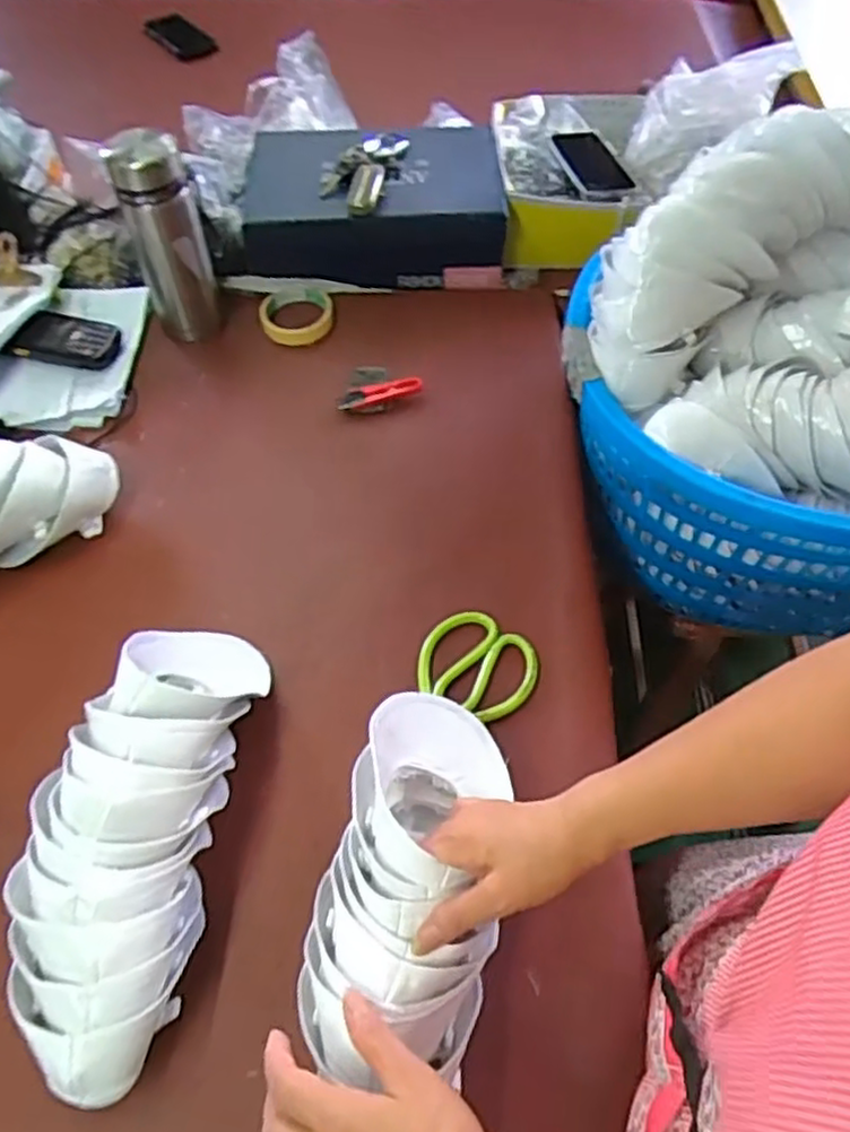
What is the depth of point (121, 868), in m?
0.530
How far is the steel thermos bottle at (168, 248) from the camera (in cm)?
90.2
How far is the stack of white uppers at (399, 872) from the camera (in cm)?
54.9
